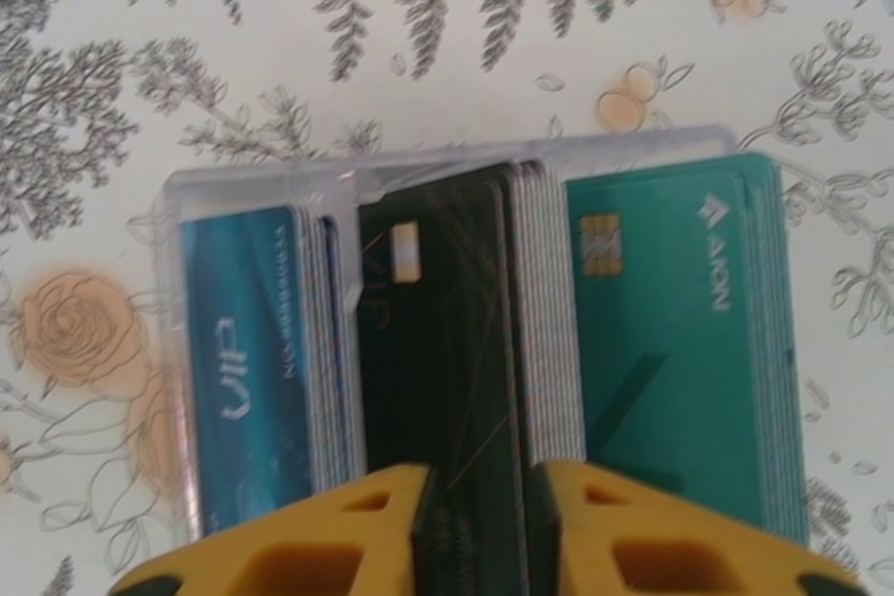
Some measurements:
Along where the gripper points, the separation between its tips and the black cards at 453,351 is 1 inch.
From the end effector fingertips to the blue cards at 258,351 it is 2 inches.
